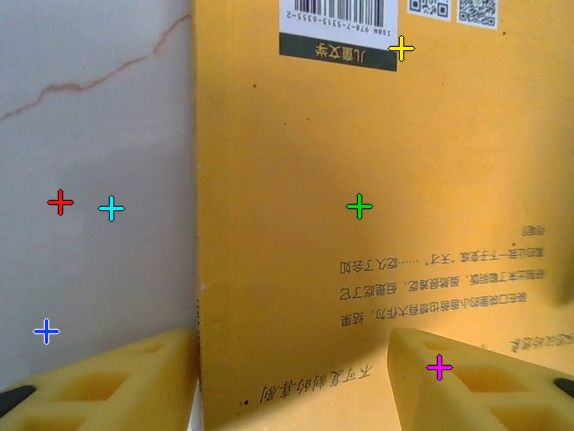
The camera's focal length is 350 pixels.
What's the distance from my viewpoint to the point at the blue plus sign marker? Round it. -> 8 cm
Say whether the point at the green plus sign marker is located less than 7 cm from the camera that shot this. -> no
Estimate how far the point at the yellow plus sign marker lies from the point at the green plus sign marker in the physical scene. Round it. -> 5 cm
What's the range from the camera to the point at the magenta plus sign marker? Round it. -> 7 cm
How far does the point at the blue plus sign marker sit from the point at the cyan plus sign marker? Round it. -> 3 cm
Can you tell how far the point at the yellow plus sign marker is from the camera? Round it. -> 10 cm
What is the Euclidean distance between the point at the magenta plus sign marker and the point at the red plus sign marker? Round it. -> 9 cm
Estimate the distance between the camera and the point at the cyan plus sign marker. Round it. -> 8 cm
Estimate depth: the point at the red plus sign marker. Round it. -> 8 cm
